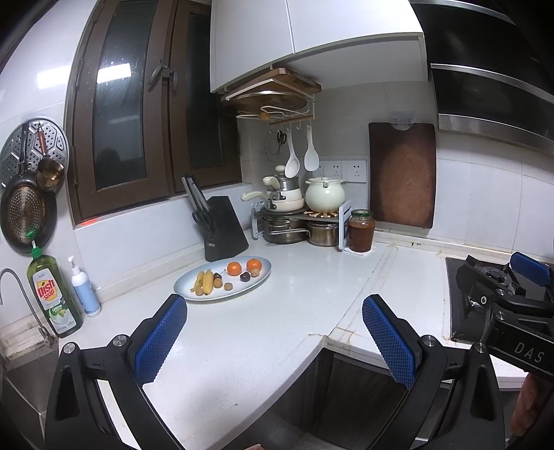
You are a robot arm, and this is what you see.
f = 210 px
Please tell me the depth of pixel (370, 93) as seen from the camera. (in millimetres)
around 651 mm
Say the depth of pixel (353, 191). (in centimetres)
around 85 cm
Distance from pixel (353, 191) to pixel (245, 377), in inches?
around 31 in
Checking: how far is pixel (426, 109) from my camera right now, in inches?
around 21 in
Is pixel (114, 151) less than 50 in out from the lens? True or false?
true
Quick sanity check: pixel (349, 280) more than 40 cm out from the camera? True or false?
true
